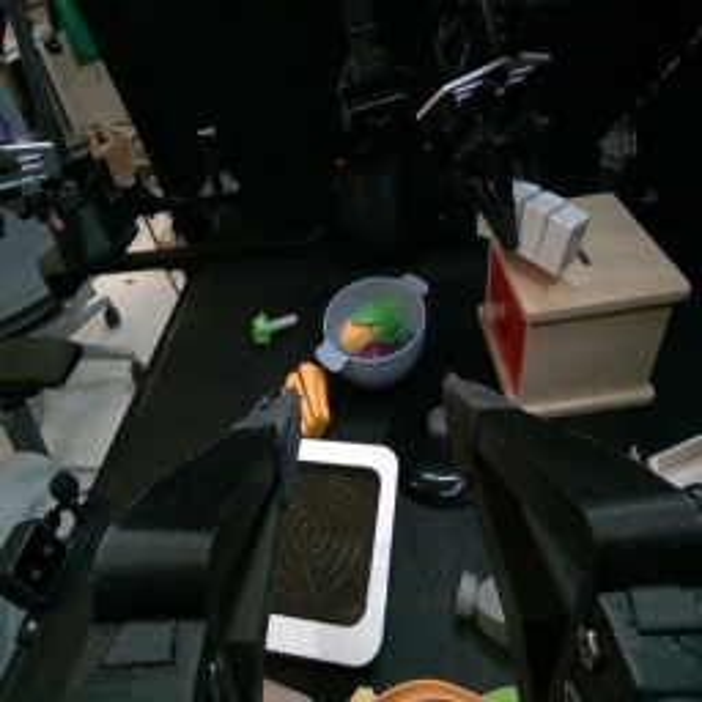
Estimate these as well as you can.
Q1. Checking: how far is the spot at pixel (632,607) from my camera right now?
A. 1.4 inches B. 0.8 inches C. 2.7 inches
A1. C

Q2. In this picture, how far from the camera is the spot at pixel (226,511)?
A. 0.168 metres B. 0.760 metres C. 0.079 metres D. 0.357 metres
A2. C

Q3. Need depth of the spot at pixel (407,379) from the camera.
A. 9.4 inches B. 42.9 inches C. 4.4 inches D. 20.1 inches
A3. D

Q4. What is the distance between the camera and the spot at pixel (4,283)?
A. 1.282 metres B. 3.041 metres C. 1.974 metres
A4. A

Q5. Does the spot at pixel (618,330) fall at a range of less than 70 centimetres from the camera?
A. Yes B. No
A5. A

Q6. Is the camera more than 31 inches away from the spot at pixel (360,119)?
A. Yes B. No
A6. B

